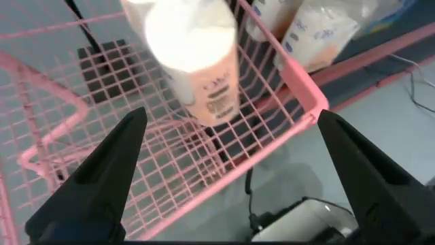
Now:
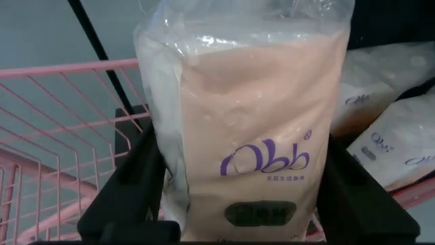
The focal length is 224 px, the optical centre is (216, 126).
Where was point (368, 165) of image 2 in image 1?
[293, 45]
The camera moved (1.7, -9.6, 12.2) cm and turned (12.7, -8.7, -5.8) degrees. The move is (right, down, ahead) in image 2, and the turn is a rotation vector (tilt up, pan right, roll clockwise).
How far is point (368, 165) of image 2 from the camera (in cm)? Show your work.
Same point in image 1: (293, 45)
Lens distortion: small
Without the rotation = (293, 45) rotated by (-12.7, 8.7, 5.8) degrees = (334, 104)
Shift in y = 104 - 165 = -61 px
Pixels from centre = 104 - 126 = -22 px
Depth = (focal length × move down - pixels from centre × move ahead) / shift = (224 × (-9.6) - (-22) × 12.2) / (-61) = (-2150.4 - (-268.4)) / (-61) = -1882 / (-61) = 30.9 cm
